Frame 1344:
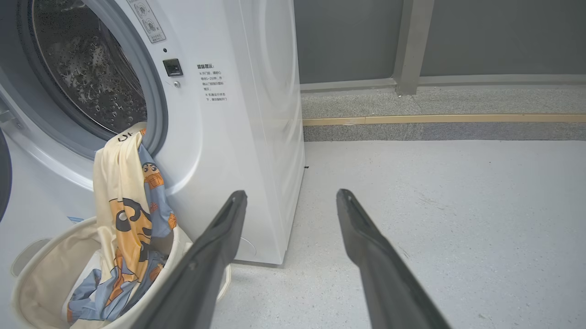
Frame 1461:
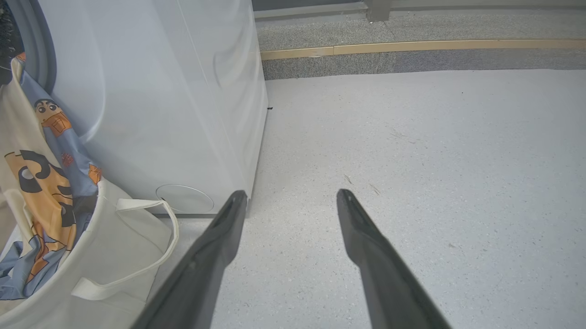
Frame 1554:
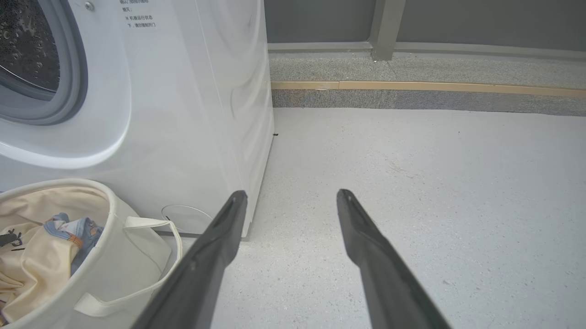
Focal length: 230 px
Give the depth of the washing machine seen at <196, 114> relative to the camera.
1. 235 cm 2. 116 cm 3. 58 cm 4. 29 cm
4.
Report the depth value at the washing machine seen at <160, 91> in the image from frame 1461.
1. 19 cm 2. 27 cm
2.
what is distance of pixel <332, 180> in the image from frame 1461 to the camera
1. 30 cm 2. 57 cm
2.
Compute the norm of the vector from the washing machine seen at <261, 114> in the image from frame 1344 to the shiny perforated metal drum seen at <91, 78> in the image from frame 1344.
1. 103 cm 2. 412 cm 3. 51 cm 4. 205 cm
3.
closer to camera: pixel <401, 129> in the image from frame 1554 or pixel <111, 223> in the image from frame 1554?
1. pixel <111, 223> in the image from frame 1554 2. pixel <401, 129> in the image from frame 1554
1.
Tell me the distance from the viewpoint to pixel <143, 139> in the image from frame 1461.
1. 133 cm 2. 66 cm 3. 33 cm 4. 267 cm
3.
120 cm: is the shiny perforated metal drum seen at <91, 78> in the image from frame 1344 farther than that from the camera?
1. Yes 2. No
2.
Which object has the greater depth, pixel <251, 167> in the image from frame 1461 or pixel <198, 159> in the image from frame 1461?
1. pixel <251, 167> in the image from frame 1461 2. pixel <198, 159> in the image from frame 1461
1.
